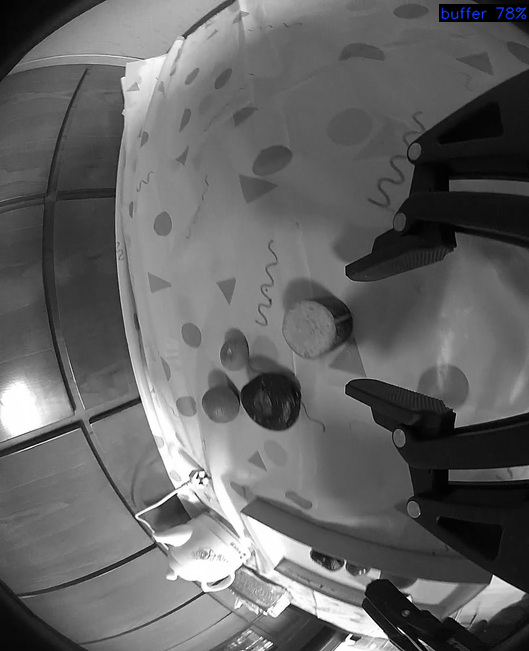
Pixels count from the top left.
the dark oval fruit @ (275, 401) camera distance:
18 cm
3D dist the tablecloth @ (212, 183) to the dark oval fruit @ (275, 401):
20 cm
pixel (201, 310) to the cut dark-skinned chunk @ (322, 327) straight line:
16 cm
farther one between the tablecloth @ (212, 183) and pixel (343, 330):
the tablecloth @ (212, 183)
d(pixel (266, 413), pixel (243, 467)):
14 cm
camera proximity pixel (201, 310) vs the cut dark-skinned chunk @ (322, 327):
the cut dark-skinned chunk @ (322, 327)
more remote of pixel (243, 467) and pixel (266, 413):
pixel (243, 467)
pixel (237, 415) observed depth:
25 cm
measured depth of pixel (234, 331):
23 cm
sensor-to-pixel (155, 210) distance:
25 cm
